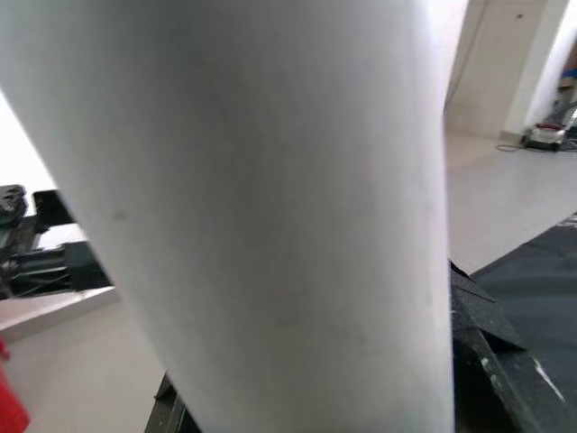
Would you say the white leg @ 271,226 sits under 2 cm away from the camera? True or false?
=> False.
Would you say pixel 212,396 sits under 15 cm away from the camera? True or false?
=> True.
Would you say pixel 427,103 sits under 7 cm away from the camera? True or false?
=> True.
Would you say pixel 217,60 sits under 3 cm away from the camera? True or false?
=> False.
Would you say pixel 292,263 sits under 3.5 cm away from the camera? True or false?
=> False.
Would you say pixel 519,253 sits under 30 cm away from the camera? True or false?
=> False.
